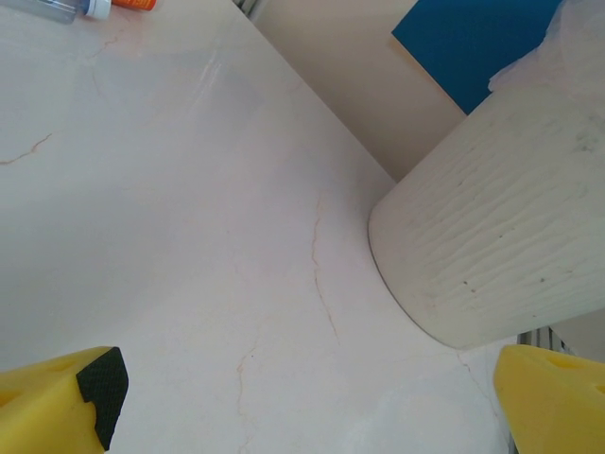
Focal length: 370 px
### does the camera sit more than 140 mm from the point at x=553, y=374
no

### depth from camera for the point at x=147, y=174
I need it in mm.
309 mm

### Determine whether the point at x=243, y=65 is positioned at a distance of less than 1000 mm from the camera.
yes

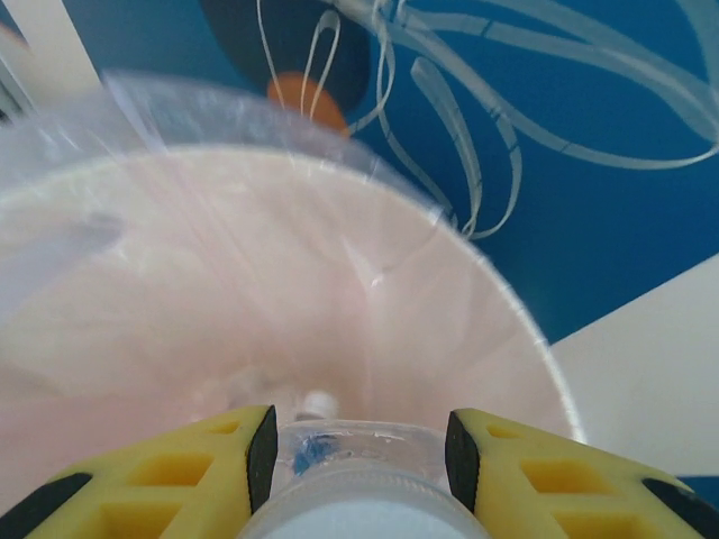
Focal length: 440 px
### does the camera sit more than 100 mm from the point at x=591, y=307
yes

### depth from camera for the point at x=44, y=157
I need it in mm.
164 mm

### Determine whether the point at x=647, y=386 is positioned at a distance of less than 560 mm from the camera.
yes

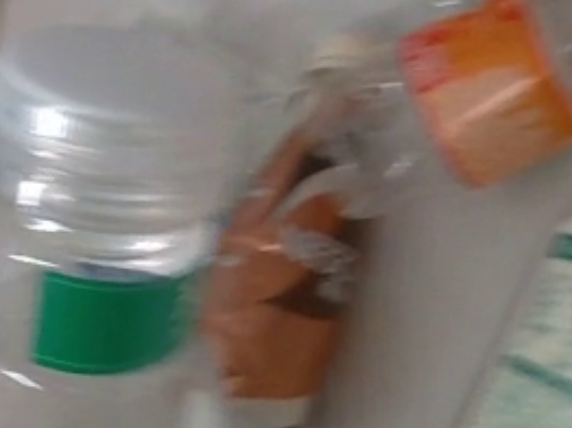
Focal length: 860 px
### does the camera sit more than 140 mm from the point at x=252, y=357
yes

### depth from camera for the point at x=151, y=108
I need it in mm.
131 mm

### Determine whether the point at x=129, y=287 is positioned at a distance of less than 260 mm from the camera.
yes

